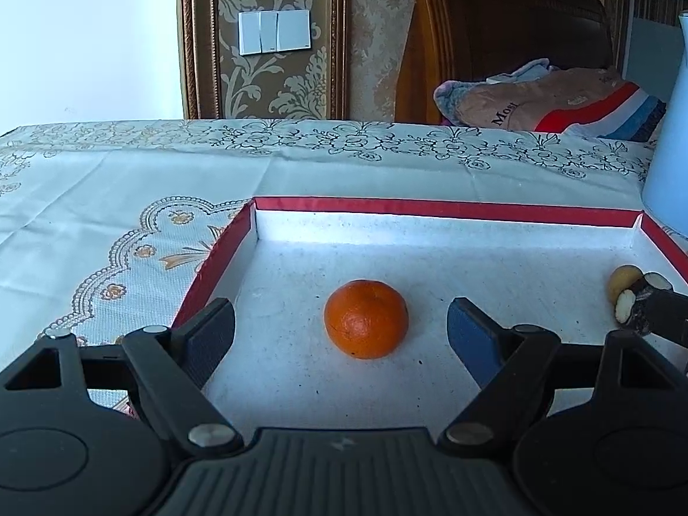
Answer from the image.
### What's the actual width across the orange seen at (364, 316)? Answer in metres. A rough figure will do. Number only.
0.04

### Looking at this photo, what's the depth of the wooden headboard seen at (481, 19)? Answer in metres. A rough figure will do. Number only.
1.26

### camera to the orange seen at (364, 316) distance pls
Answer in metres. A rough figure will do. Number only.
0.21

